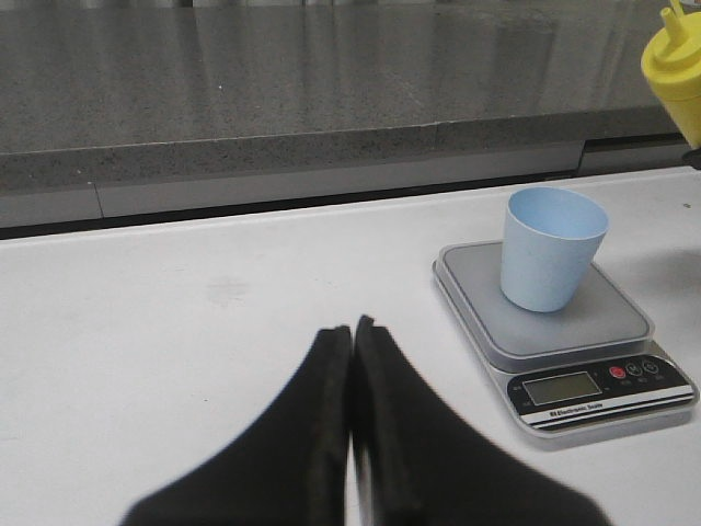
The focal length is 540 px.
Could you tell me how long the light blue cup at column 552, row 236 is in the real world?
around 10.0 centimetres
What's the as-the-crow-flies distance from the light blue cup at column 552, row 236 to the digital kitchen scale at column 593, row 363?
I'd say 11.2 centimetres.
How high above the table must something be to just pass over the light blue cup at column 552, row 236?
Its top is 11.9 centimetres up.
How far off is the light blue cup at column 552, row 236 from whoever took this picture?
38.6 centimetres.
